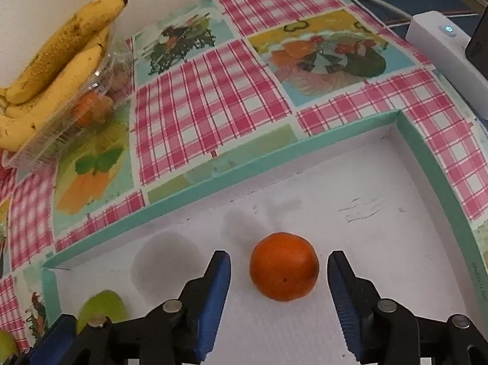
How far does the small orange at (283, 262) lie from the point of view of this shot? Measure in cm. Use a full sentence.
The camera sees the small orange at (283, 262) at a depth of 11.5 cm.
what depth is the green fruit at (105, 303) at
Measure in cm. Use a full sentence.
Seen from the camera, the green fruit at (105, 303) lies at a depth of 12.1 cm.
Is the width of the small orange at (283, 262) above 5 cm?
no
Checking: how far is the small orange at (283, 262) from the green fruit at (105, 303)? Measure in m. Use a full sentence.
The estimated distance from the green fruit at (105, 303) to the small orange at (283, 262) is 0.112 m.
